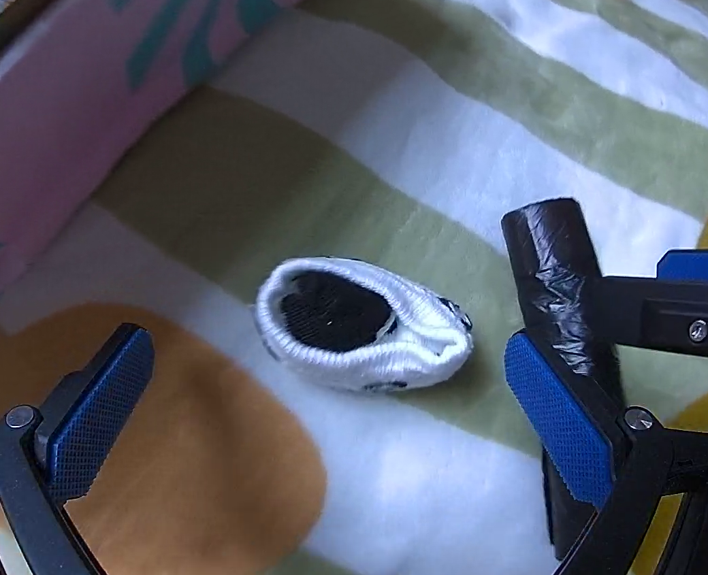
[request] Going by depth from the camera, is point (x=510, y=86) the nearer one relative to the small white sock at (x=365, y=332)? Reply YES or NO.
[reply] NO.
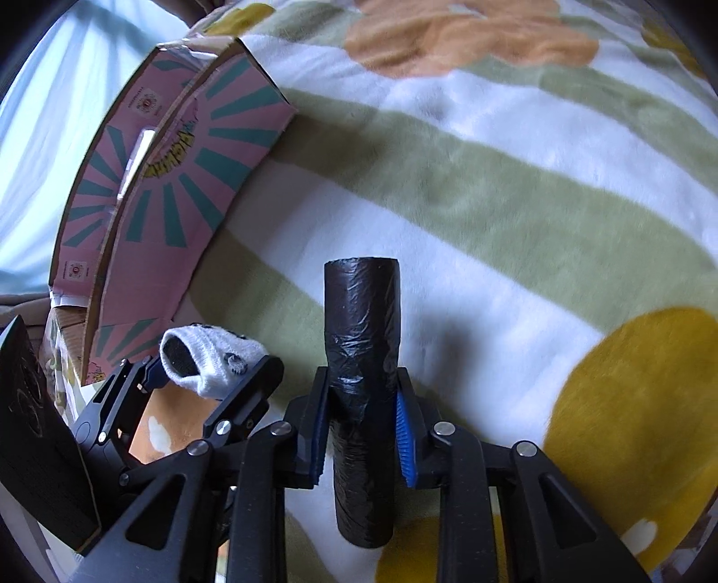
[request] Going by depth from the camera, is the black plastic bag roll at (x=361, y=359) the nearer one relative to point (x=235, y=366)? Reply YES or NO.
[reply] YES.
